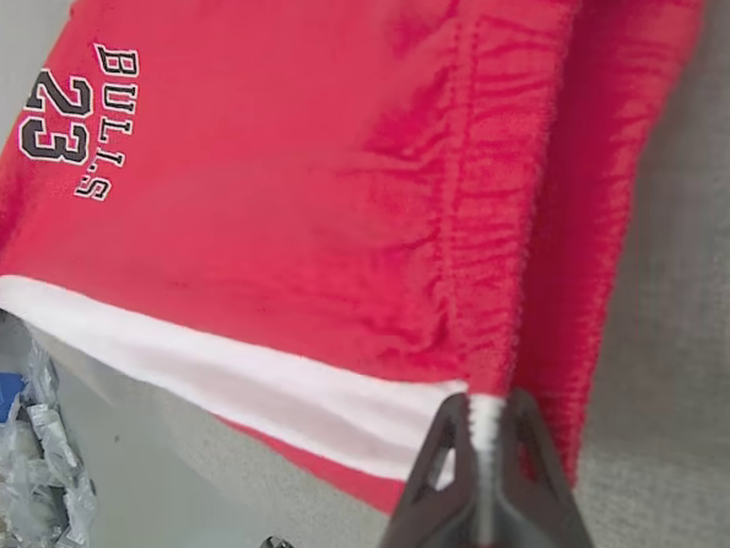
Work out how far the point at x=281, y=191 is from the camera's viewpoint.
16.8 centimetres
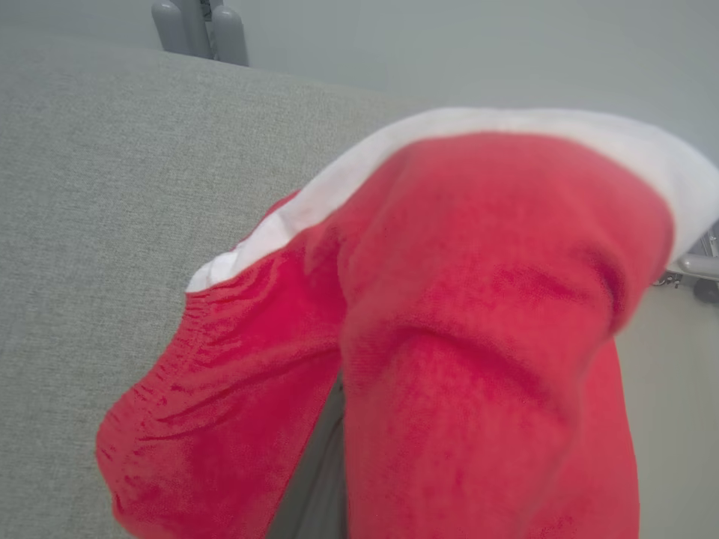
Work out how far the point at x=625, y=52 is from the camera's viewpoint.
45.5 centimetres
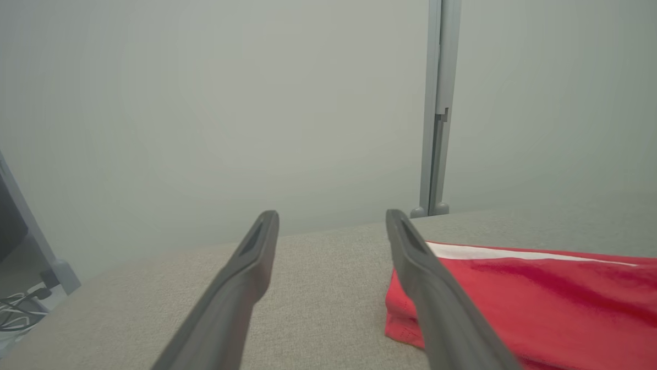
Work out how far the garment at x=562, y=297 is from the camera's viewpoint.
22.9 centimetres
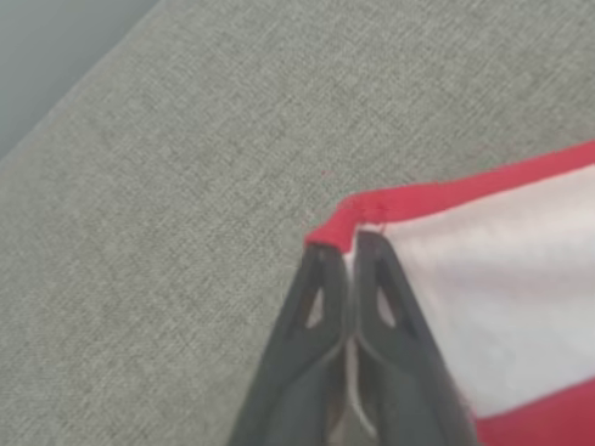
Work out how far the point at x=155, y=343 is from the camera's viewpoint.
14.4 centimetres
